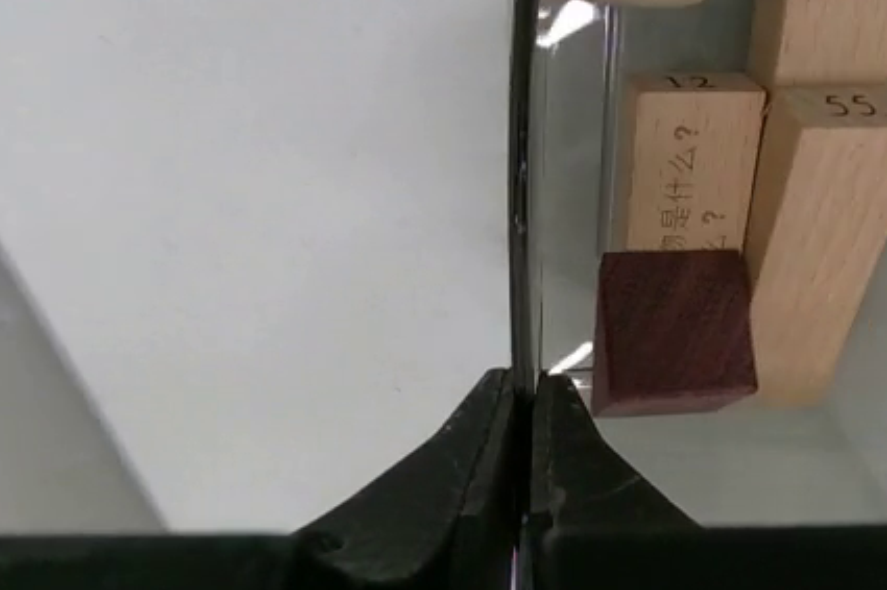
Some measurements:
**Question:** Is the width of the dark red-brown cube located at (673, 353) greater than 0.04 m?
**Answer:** nope

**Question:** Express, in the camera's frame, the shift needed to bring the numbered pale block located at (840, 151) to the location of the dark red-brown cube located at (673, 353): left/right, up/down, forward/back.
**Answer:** 0.025 m left, then 0.034 m down, then 0.014 m forward

